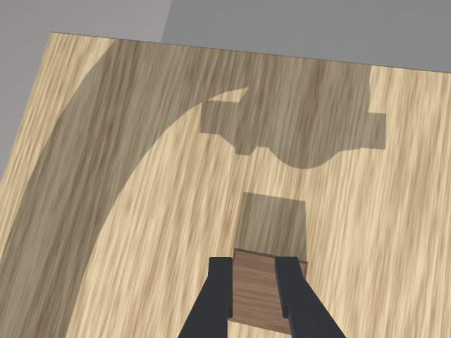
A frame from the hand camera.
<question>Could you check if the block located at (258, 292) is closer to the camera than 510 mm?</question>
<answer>yes</answer>
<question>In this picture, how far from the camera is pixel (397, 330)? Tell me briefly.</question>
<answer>Estimated at 231 mm.</answer>
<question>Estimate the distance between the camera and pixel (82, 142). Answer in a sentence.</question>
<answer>I'd say 301 mm.</answer>
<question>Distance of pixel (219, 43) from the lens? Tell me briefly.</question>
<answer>1292 mm, roughly.</answer>
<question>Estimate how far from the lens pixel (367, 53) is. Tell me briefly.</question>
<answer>Roughly 1187 mm.</answer>
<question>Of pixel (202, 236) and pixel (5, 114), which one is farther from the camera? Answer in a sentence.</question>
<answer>Pixel (5, 114) is further.</answer>
